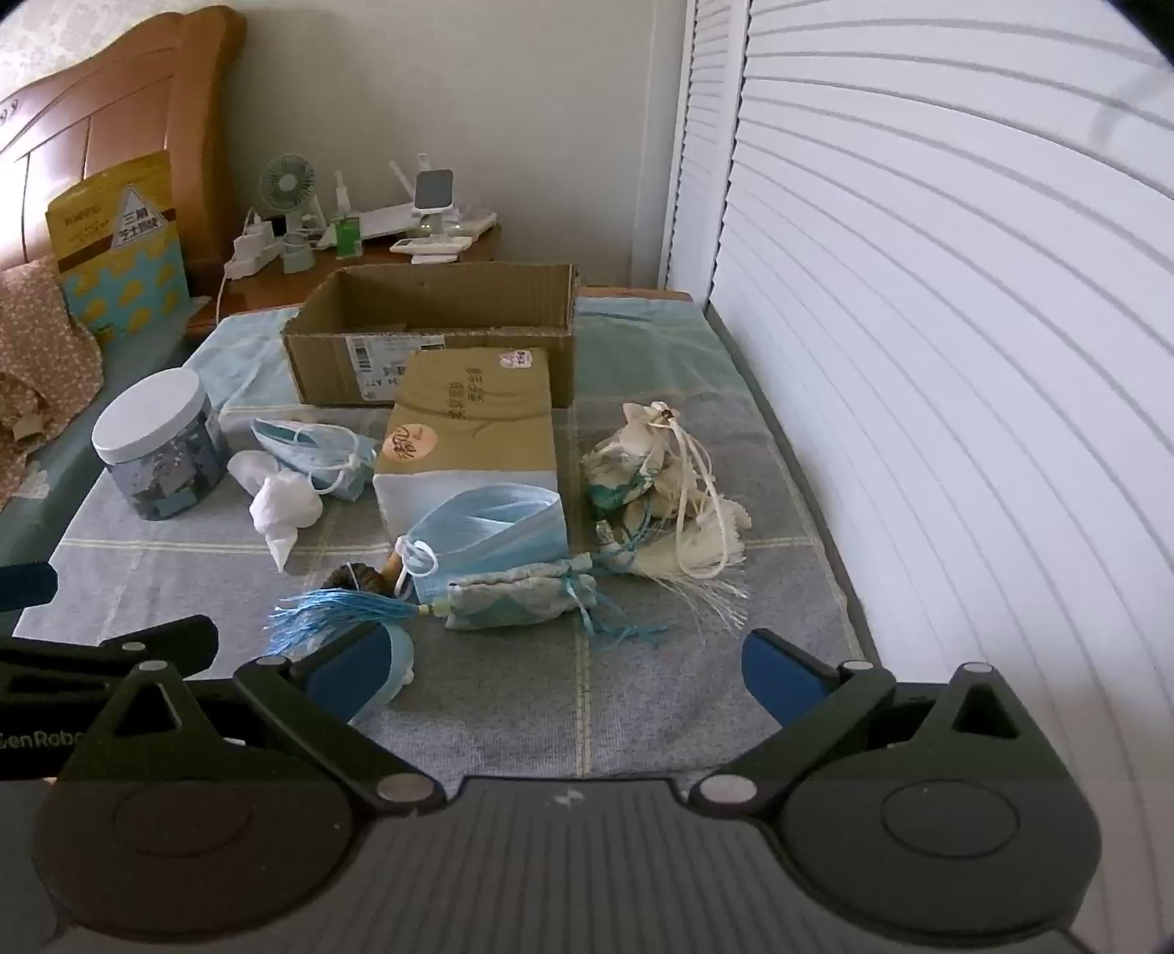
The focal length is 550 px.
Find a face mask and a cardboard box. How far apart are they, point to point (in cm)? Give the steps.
Face mask: pixel (495, 528), depth ≈ 26.0 cm
Cardboard box: pixel (336, 372), depth ≈ 37.8 cm
Offset across the image ≈ 17.9 cm
Depth offset = 37.8 - 26.0 = 11.8 cm
Total distance = √(offset across the image² + depth offset²) = √(17.9² + 11.8²) = 21.4 cm
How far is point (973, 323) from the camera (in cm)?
18.7
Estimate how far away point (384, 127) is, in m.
0.823
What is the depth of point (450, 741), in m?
0.224
